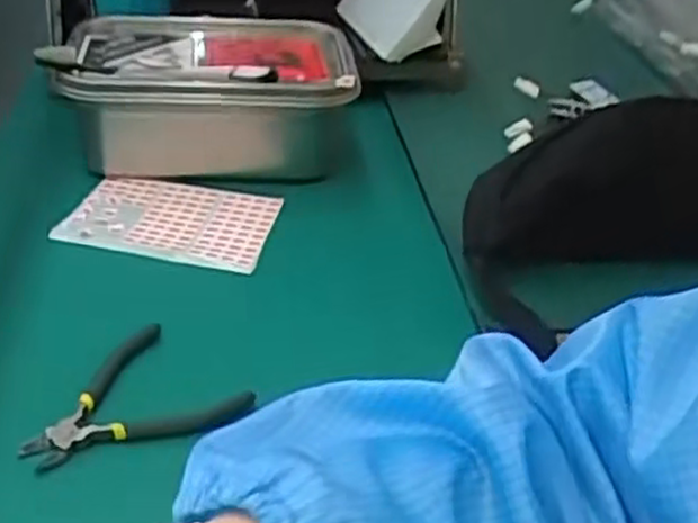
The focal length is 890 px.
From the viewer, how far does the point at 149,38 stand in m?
0.765

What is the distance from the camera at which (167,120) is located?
68.8 centimetres

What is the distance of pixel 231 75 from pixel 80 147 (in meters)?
0.137

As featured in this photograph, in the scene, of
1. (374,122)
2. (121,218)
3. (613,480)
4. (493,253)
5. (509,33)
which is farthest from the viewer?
(509,33)

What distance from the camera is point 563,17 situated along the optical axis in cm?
119.4

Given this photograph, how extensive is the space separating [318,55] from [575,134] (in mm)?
310

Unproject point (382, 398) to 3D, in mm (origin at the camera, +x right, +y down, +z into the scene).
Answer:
(14, 61, 397)

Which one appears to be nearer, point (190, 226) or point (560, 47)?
point (190, 226)

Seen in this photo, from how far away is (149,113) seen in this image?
681 mm

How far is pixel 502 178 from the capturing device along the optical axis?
62.0 centimetres

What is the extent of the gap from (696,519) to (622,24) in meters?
1.067

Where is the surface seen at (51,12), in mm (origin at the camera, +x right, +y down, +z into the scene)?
(-271, -227, 788)

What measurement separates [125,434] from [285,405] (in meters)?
0.114

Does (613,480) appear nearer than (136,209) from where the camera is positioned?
Yes

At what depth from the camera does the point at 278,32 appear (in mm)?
811

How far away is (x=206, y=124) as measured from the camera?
0.699 m

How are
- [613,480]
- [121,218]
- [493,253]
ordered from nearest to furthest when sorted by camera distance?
[613,480] < [493,253] < [121,218]

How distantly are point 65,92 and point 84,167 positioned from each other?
2.43 inches

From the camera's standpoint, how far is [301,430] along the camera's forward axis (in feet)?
1.312

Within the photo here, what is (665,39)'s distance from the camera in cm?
108.6

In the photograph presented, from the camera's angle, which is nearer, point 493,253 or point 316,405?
point 316,405

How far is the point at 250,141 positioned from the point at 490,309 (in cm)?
24.5

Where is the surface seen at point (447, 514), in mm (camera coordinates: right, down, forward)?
(38, 99, 349)
